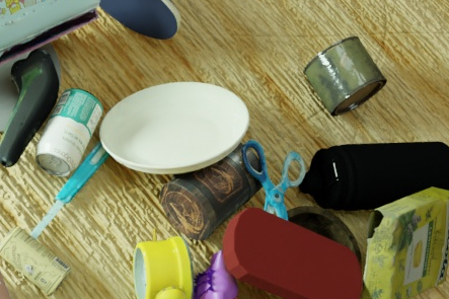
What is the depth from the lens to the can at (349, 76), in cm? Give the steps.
Edge pixels: (315, 94), (372, 57)
Real size across the view ≈ 9.2 cm
Size in the image = sqrt((372 - 315)^2 + (94 - 57)^2) = 68 px
Focal length ≈ 930 px
Depth = focal length * real size / size in the image = 930 * 9.2 / 68 = 125.8 cm
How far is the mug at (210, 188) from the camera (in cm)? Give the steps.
Edge pixels: (170, 222), (255, 178)
Real size across the view ≈ 11.7 cm
Size in the image = sqrt((255 - 170)^2 + (222 - 178)^2) = 96 px
Depth = focal length * real size / size in the image = 930 * 11.7 / 96 = 113.3 cm
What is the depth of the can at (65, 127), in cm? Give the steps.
Edge pixels: (87, 91), (49, 174)
Real size across the view ≈ 10.9 cm
Size in the image = sqrt((87 - 49)^2 + (174 - 91)^2) = 91 px
Depth = focal length * real size / size in the image = 930 * 10.9 / 91 = 111.4 cm
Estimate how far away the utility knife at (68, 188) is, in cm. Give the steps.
Edge pixels: (104, 148), (31, 237)
Real size across the view ≈ 13.5 cm
Size in the image = sqrt((104 - 31)^2 + (237 - 148)^2) = 115 px
Depth = focal length * real size / size in the image = 930 * 13.5 / 115 = 109.2 cm
